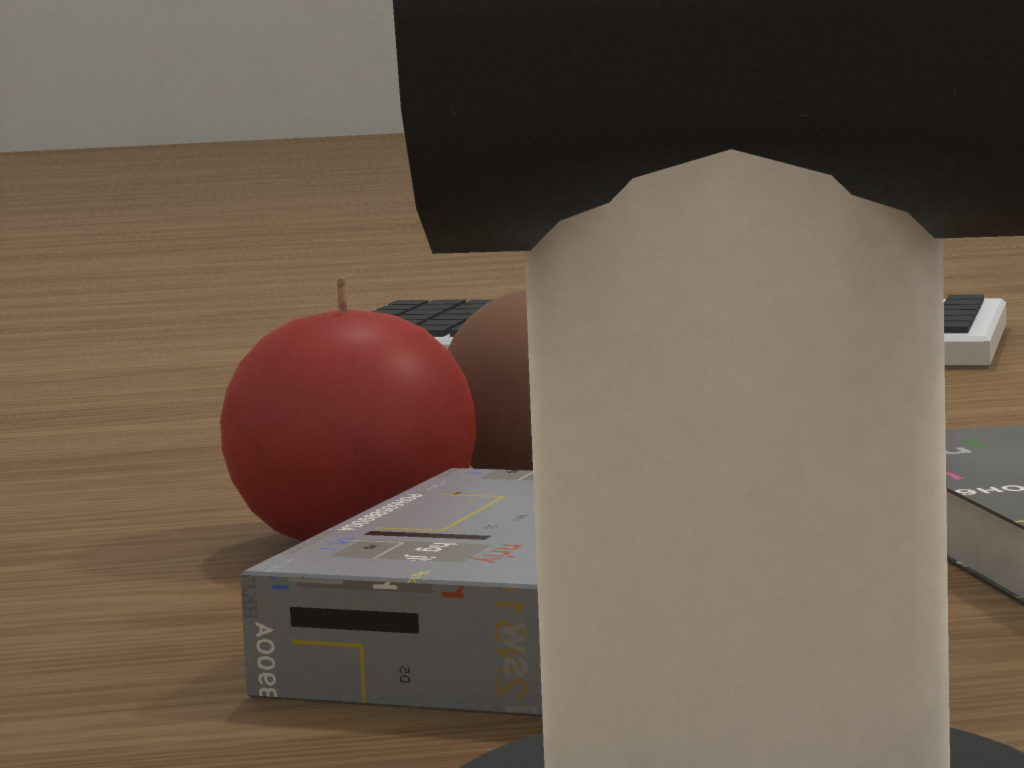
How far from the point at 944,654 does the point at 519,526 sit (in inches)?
9.96

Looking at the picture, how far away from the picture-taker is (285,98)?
10.311ft

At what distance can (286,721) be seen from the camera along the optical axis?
571 mm

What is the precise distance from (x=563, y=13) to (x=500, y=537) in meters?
0.288

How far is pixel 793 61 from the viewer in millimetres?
338

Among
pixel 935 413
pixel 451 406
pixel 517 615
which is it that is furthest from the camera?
pixel 451 406

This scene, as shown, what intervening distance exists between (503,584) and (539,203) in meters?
0.219

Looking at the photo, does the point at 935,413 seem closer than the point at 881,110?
No

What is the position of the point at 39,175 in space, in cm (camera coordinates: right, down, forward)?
(-48.8, -21.5, 260.4)

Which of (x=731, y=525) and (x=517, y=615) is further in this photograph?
(x=517, y=615)

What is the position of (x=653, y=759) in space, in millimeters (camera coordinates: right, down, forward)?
(20, 54, 364)

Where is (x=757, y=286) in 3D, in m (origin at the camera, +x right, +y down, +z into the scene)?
(0.034, -0.014, 0.351)

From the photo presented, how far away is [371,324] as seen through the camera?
0.734m

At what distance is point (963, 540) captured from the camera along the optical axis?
69.3 cm

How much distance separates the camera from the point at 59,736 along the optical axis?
56.6cm

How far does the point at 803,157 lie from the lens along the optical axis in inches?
13.69

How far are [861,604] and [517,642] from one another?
0.211 m

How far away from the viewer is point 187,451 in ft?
3.044

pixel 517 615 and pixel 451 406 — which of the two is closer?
pixel 517 615

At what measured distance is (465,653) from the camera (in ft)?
1.868

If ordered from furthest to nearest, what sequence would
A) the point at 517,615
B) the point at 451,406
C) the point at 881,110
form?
the point at 451,406 → the point at 517,615 → the point at 881,110

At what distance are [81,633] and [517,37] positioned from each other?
0.357 meters

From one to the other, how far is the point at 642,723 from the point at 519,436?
0.427 metres
